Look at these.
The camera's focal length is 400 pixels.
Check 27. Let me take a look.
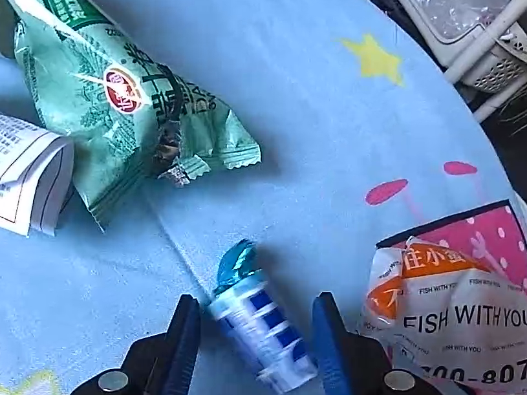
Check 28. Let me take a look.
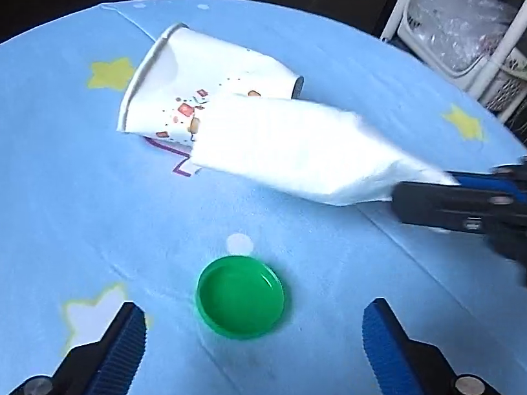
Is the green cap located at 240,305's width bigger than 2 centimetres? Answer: Yes
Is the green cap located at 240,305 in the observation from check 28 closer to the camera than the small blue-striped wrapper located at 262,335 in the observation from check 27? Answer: No
